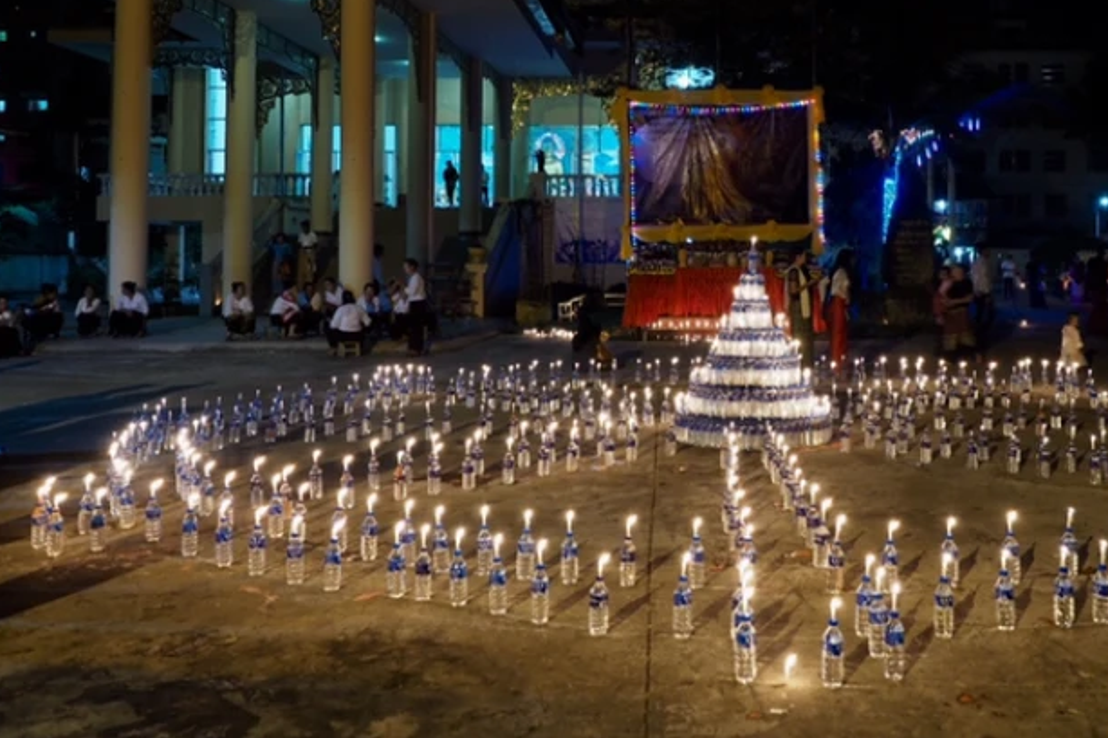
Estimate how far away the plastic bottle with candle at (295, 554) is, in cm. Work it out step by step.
Endpoints: (295, 516), (294, 584)
Real size ≈ 40.6 cm
Size in pixels = sqrt((295 - 294)^2 + (584 - 516)^2) = 68 px
Focal length ≈ 1120 px
Distance = focal length * real size / size in pixels = 1120 * 40.6 / 68 = 668.7 cm
